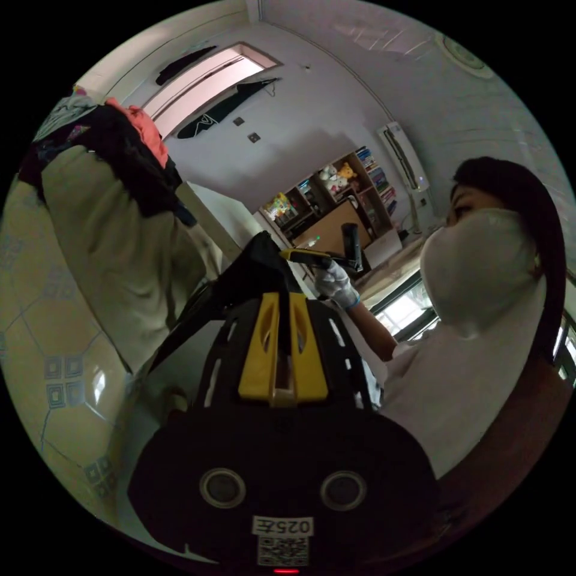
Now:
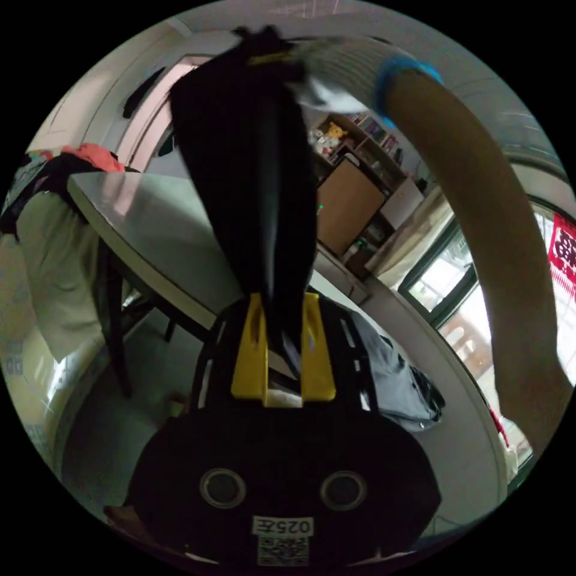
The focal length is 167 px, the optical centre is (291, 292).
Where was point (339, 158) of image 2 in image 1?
[343, 198]
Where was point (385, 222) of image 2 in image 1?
[365, 261]
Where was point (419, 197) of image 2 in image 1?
[397, 246]
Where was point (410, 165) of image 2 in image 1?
[398, 216]
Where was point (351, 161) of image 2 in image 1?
[352, 203]
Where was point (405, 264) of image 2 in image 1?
[374, 300]
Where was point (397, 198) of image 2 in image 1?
[380, 243]
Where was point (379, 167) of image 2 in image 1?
[373, 213]
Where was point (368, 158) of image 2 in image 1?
[367, 204]
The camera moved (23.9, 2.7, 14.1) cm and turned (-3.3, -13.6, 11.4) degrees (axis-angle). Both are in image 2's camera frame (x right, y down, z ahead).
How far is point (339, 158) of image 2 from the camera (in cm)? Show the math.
Same point in image 1: (343, 198)
Lens distortion: too large to triangulate
Depth by eye ≈ 129.3 cm
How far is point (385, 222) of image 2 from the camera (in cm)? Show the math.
Same point in image 1: (365, 261)
Lens distortion: too large to triangulate
Depth by eye ≈ 151.9 cm
